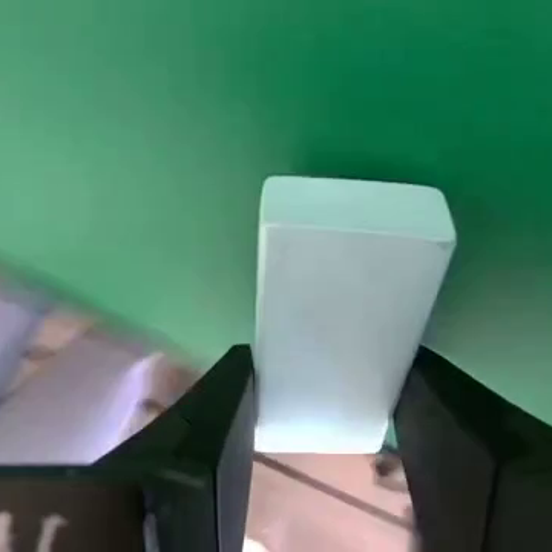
Jaw opening for the mint green wooden block? Report lengths in mm.
Answer:
30mm
Camera-to-mint green wooden block range?
(A) 86mm
(B) 54mm
Answer:
(A) 86mm
